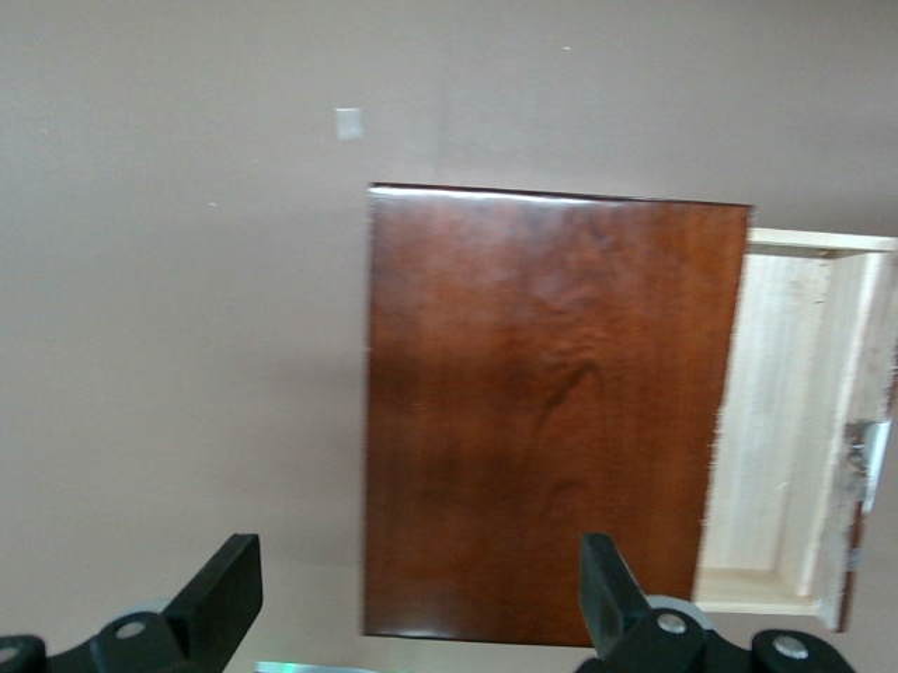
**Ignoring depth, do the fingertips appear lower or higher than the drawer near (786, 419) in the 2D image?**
In the 2D image, the fingertips appear lower than the drawer near (786, 419).

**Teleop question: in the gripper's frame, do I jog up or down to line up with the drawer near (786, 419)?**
In gripper coordinates, the vertical direction toward the drawer near (786, 419) is down.

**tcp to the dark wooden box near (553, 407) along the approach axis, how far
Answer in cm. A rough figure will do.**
Roughly 22cm ahead of the tips.

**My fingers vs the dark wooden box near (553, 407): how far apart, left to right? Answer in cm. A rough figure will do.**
Best guess: 8cm to the right.

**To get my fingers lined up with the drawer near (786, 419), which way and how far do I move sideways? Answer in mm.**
307mm to the right to line up with the drawer near (786, 419).

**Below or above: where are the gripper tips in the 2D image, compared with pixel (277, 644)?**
The gripper tips appear above pixel (277, 644) in the 2D image.

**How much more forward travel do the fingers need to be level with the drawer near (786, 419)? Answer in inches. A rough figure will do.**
Estimated 12in.

